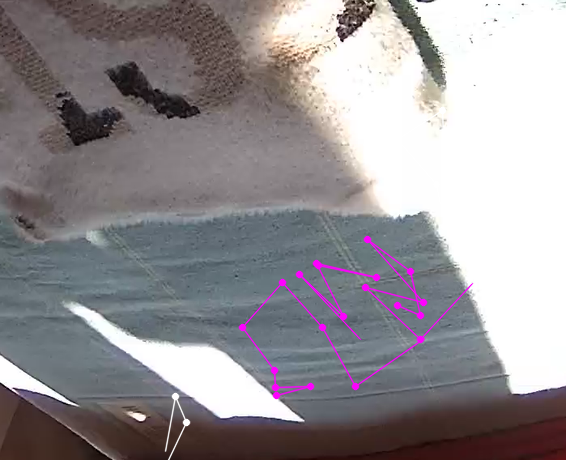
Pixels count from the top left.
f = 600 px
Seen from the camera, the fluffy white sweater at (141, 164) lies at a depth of 30cm.
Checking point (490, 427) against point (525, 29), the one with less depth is point (525, 29).
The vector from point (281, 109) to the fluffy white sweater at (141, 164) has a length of 8cm.
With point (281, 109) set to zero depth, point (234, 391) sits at 41cm.
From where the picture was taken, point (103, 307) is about 56cm away.
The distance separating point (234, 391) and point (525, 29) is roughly 51cm.
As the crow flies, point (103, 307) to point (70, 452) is 185cm.
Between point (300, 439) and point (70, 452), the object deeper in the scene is point (70, 452).
